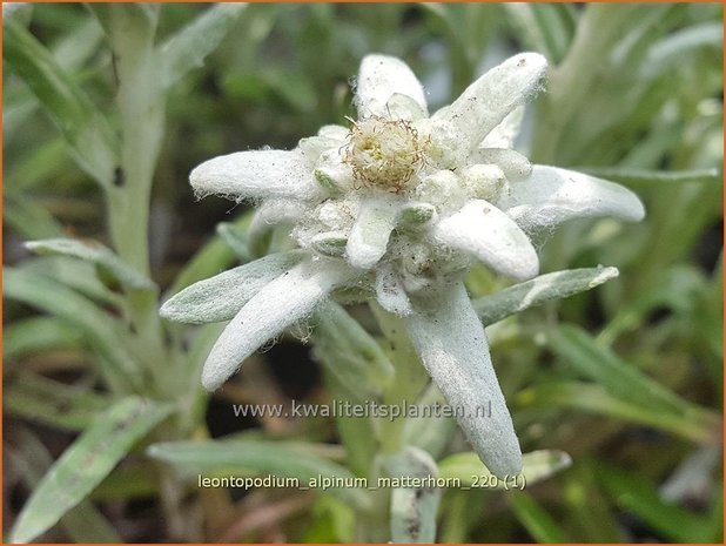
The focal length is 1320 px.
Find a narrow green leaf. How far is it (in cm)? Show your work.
Pixel: (256, 462)
Edge pixels: (150, 447), (362, 490)
Size in the image = √((362 − 150)² + (490 − 447)²) = 216 px
Real size ≈ 2.2 cm
Distance from the camera = focal length × real size / size in the image = 1320 × 2.2 / 216 = 13.4 cm
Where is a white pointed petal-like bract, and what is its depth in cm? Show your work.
Pixel: (465, 376)
Edge pixels: (432, 298), (510, 474)
Size in the image = √((510 − 432)² + (474 − 298)²) = 193 px
Real size ≈ 1.6 cm
Distance from the camera = focal length × real size / size in the image = 1320 × 1.6 / 193 = 10.9 cm
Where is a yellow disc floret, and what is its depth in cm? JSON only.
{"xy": [385, 154], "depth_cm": 10.8}
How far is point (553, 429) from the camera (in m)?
0.164
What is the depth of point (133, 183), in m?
0.138
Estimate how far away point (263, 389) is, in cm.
18.0
